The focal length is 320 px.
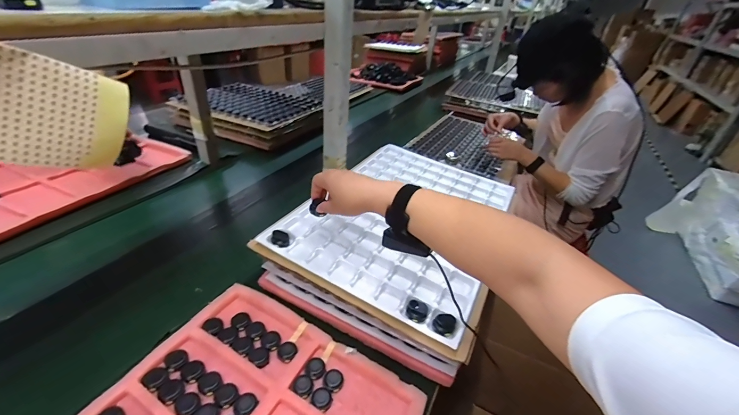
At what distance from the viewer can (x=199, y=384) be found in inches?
17.63

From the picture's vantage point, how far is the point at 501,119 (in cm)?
122.1

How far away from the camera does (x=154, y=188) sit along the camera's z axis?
2.958ft

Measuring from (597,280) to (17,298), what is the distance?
1.560 metres

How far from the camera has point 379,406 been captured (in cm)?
45.5

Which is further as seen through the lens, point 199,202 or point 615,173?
point 199,202

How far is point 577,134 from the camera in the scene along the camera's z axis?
3.288 ft

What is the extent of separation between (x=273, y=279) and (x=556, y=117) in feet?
3.586

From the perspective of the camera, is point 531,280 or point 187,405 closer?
point 531,280

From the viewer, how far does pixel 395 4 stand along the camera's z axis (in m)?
0.812

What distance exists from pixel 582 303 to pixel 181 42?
0.505 meters

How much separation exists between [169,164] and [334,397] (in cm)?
81.2

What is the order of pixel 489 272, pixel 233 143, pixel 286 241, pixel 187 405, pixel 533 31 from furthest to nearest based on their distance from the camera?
1. pixel 233 143
2. pixel 533 31
3. pixel 286 241
4. pixel 187 405
5. pixel 489 272

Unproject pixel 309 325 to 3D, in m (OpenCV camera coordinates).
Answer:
(-0.099, 0.194, 0.531)

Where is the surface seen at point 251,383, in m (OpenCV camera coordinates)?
(-0.167, 0.250, 0.457)

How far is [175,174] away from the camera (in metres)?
0.941

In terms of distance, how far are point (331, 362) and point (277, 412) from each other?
9.9cm

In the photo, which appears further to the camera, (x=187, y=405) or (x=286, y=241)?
(x=286, y=241)

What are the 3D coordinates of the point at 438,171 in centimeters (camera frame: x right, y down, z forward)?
(18.0, -9.5, 83.5)

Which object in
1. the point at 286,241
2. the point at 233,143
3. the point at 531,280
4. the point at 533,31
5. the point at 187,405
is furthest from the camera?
the point at 233,143

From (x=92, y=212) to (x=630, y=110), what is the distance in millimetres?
1458

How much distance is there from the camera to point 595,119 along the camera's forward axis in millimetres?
930

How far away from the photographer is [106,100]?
0.318 meters
